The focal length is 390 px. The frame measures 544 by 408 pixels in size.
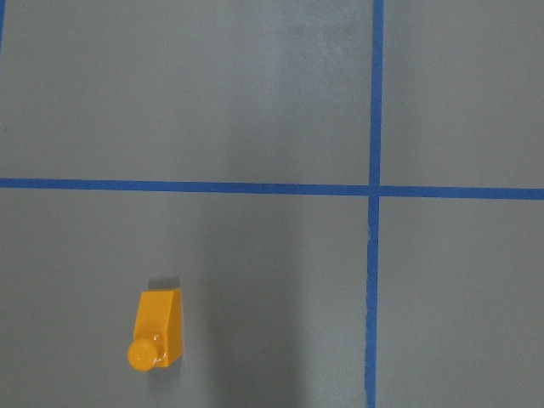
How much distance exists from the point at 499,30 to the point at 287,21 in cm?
19.6

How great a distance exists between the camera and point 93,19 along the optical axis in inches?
16.02

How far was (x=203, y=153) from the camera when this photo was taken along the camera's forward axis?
1.261 ft

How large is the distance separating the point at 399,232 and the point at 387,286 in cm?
5.1

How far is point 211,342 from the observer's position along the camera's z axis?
372 millimetres

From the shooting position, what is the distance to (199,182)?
1.257ft

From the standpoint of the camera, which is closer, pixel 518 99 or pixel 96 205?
pixel 518 99

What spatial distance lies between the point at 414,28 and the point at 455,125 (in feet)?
0.326

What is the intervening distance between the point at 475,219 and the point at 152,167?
12.10 inches

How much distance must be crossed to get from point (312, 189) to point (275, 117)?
0.078 m

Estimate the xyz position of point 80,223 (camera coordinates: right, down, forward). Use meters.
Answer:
(-0.194, 0.021, 0.395)

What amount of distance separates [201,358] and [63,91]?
304 mm

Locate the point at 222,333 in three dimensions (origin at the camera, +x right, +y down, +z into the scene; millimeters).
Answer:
(-48, 124, 371)

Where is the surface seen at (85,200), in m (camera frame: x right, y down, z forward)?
(-0.189, -0.003, 0.396)

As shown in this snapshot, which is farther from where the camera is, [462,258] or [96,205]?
[96,205]

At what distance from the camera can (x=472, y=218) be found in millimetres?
353

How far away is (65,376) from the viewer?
15.19 inches

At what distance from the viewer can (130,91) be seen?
397 millimetres

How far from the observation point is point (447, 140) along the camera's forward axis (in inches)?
14.14

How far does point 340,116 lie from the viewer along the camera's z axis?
371mm

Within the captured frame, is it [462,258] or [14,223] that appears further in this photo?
[14,223]
